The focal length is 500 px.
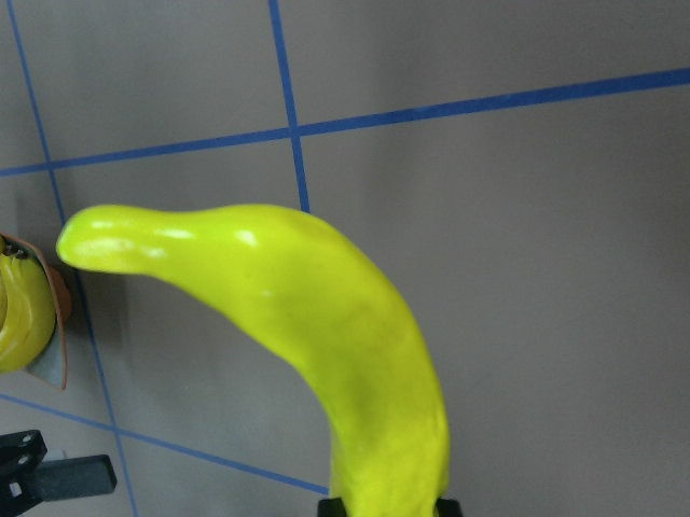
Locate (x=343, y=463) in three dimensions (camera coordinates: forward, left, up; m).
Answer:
(0.140, 0.001, -0.058)

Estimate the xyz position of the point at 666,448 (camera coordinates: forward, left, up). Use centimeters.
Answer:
(37.4, -24.3, -14.5)

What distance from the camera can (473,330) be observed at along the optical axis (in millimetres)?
426

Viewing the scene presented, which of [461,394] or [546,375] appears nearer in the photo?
[546,375]

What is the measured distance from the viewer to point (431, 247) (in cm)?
42.5

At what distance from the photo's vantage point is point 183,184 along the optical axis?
1.801 feet

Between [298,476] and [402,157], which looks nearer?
[402,157]

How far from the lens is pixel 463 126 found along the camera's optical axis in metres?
0.386

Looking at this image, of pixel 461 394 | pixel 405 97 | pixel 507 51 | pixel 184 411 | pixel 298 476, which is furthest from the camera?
pixel 184 411

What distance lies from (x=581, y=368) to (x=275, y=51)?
1.230 ft

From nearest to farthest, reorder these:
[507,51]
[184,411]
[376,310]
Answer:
[376,310]
[507,51]
[184,411]

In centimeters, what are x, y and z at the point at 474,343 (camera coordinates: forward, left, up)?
(42.8, -11.1, -7.4)

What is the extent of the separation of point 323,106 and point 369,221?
0.360 feet

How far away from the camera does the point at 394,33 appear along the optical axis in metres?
0.394

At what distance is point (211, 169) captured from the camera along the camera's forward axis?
0.524 m

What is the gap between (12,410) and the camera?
3.002 feet

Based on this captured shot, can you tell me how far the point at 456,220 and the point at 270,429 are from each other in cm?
34.2

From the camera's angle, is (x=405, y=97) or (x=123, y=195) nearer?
(x=405, y=97)

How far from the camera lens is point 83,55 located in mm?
574

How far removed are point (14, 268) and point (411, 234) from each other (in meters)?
0.525

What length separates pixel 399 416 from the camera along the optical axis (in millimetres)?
130

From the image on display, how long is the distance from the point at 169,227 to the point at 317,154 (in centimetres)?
35.3

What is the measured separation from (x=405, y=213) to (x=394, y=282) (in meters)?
0.065
